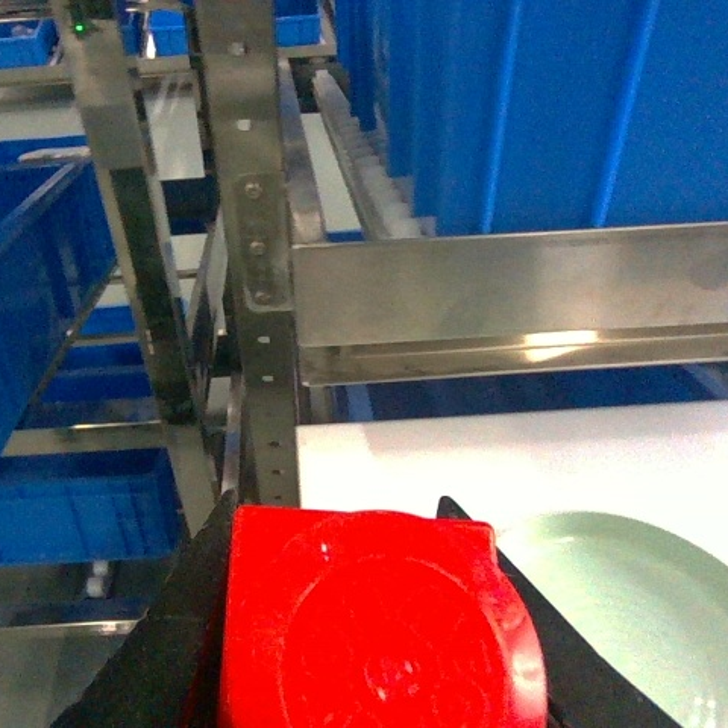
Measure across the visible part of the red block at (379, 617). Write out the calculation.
Actual size ≈ 3.3 cm
Opposite edges: (226, 617), (528, 617)
Apparent size = 528 − 226 = 302 px
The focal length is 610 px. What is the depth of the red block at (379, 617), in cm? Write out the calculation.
Depth = focal length × actual size / apparent size = 610 × 3.3 / 302 = 6.7 cm
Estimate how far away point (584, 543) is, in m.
0.384
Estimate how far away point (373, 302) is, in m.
0.364
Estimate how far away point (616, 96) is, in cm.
30.4
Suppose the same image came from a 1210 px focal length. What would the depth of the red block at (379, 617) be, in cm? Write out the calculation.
Depth = focal length × actual size / apparent size = 1210 × 3.3 / 302 = 13.2 cm
